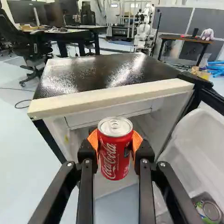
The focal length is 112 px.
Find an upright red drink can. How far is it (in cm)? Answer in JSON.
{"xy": [114, 155], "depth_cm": 18.1}
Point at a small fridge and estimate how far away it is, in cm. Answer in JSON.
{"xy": [115, 99], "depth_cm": 27.2}
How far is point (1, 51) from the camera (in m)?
3.802
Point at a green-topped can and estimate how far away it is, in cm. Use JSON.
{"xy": [210, 211], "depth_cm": 31.1}
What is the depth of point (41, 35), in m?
1.623
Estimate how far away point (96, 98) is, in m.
0.262
